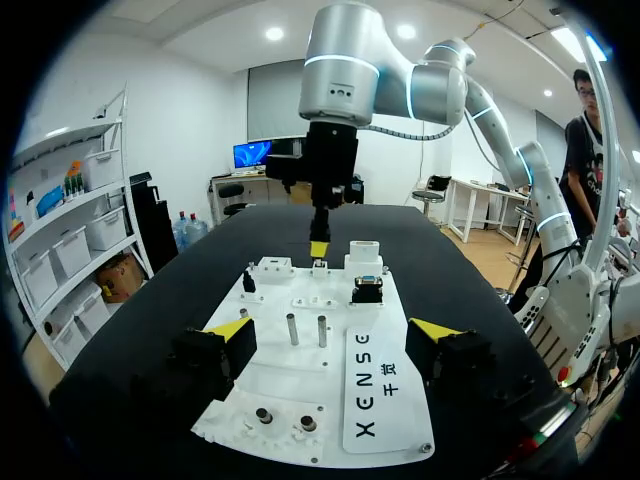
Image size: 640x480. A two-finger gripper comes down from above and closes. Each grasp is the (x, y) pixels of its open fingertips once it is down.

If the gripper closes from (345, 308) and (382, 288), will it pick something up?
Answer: Yes

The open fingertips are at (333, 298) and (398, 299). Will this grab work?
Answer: Yes

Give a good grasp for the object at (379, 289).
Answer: [[346, 296], [385, 299]]

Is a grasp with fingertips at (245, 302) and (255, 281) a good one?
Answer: Yes

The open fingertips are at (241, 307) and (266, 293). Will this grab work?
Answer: No

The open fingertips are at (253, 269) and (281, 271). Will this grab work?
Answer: No

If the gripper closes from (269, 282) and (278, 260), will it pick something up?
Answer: Yes

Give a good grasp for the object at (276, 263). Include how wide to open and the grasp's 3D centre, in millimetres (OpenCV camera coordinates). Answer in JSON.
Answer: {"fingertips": [[256, 267], [299, 268]], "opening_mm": 78, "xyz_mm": [-90, 41, 354]}

